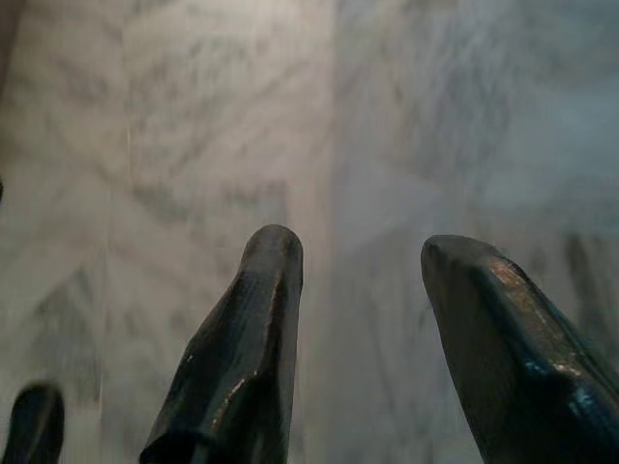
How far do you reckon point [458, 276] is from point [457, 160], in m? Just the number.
0.754
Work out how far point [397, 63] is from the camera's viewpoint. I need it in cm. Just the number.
80.5
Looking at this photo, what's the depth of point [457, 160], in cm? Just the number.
76.8
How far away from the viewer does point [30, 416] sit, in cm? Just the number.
56.4
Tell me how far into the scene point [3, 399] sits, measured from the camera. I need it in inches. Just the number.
22.9
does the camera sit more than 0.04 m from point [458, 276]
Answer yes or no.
yes
